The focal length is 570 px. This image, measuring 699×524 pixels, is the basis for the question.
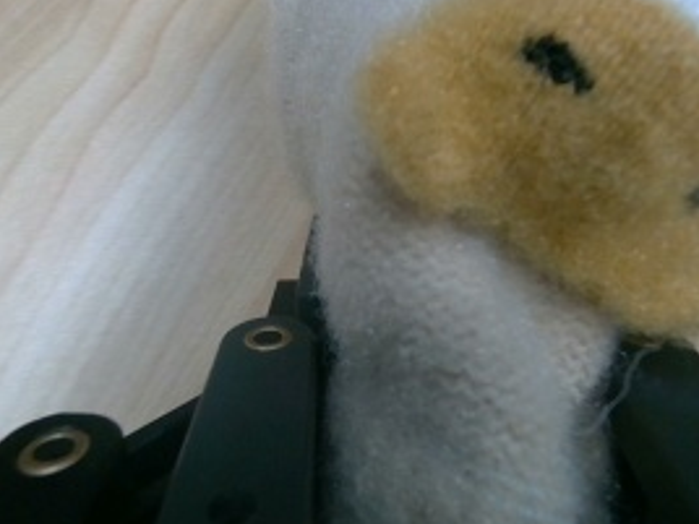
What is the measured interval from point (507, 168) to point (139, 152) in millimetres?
138

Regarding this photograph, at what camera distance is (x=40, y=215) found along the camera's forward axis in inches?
6.29

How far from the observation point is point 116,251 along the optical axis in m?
0.159

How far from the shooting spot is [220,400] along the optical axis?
0.067 metres

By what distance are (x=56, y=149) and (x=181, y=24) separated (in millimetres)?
63

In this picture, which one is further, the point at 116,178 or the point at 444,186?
the point at 116,178

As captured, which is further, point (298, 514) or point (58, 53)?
point (58, 53)

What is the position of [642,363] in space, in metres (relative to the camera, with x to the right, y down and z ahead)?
(0.038, 0.013, 0.071)

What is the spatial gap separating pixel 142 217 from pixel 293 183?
45 mm

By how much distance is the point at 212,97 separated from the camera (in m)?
0.186

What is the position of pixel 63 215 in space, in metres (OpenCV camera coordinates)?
(-0.079, -0.013, 0.161)

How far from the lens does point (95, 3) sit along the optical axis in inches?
7.66

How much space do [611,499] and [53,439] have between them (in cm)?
6.4

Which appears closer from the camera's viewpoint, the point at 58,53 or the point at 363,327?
the point at 363,327

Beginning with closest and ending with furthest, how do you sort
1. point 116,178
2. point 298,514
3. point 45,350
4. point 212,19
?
point 298,514 < point 45,350 < point 116,178 < point 212,19

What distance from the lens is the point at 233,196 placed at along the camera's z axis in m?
0.172

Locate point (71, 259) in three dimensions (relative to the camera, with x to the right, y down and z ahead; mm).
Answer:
(-75, -1, 156)

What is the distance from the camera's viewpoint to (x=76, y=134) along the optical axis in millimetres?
172

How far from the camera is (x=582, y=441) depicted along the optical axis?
6.5cm

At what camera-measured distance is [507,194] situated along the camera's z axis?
0.211 ft

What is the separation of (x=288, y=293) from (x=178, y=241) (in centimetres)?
7.9

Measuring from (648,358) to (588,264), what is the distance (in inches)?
0.70

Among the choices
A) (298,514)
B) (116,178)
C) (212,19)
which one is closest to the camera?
(298,514)
